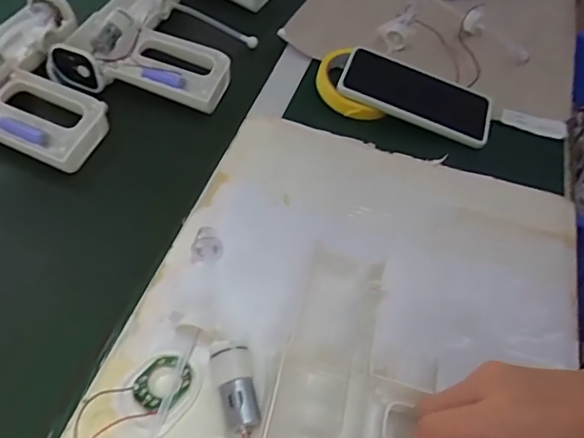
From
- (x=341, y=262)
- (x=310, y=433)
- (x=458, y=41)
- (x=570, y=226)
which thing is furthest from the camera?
(x=458, y=41)

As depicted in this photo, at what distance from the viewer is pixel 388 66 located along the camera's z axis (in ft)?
1.898

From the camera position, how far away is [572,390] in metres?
0.281

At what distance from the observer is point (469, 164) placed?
518 mm

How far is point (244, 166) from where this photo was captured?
50.2cm

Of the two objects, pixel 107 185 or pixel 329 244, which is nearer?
pixel 329 244

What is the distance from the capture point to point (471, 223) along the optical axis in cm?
47.6

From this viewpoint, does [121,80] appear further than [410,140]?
Yes

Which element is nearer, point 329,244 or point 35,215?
point 329,244

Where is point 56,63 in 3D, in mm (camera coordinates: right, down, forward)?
(-258, -171, 575)

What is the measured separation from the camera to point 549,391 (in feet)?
0.914

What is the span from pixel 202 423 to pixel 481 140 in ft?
1.262

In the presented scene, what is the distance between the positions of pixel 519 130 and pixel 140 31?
46.4 centimetres

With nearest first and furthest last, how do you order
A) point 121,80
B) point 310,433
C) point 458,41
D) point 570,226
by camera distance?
point 310,433
point 570,226
point 121,80
point 458,41

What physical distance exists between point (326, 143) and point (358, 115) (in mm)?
55

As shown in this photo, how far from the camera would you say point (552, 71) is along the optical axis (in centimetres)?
87.0

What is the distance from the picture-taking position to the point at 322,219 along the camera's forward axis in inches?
18.48

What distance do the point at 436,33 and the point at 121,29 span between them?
15.82 inches

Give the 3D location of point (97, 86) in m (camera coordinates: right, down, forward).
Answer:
(-0.216, -0.147, 0.581)

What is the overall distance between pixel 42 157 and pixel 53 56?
0.461ft

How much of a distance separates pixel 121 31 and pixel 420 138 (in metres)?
0.387

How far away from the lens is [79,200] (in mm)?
511

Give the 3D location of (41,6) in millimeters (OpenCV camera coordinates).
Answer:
(-303, -258, 636)
